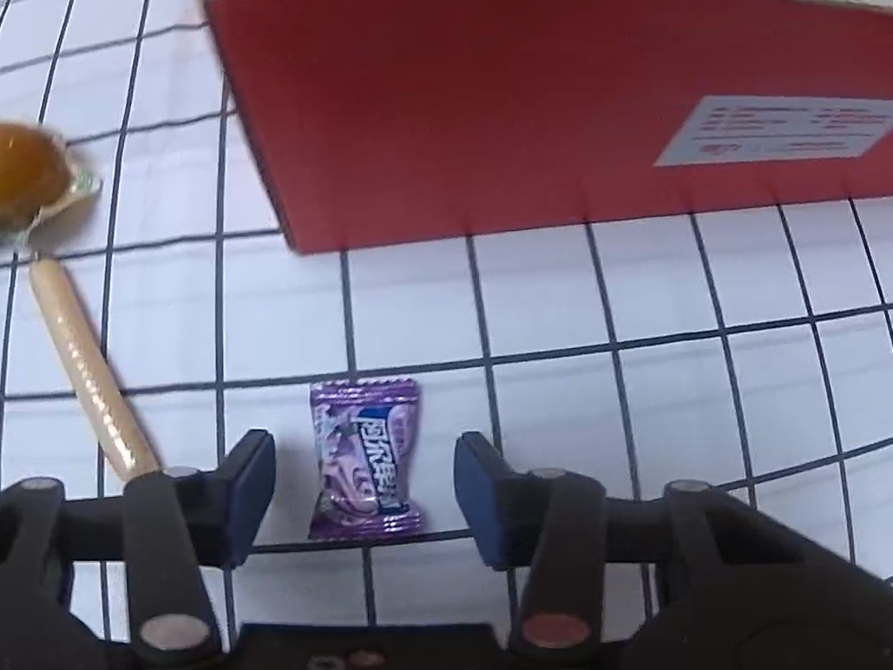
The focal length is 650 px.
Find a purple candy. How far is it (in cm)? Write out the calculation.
Pixel: (364, 423)
Edges: (363, 381), (365, 538)
Apparent size = sqrt((365 - 363)^2 + (538 - 381)^2) = 157 px
Real size ≈ 4.3 cm
Distance = focal length * real size / apparent size = 650 * 4.3 / 157 = 17.8 cm
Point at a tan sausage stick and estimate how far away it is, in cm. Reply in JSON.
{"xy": [128, 449], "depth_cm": 16.9}
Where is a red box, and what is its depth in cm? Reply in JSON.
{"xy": [413, 97], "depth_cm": 12.5}
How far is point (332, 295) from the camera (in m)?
0.191
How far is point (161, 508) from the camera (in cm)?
8.4
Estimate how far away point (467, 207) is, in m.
0.177
